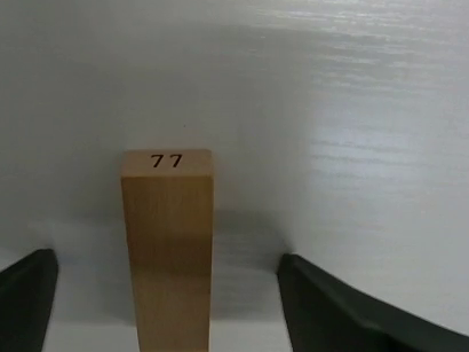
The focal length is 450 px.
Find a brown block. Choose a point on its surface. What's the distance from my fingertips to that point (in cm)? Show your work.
Where the fingertips would meet: pixel (164, 262), depth: about 14.9 cm
Brown block: pixel (166, 185), depth: about 11.7 cm
Ahead = object depth - fingertip depth = 11.7 - 14.9 = -3.2 cm
Right of the fingertips: about 0.1 cm
Down from the fingertips: about -2.5 cm
Distance = sqrt(ahead^2 + right^2 + down^2) = sqrt((-3.2)^2 + 0.1^2 + (-2.5)^2) = 4.1 cm
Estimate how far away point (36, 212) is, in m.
0.139
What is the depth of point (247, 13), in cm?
10.6
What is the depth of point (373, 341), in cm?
7.9
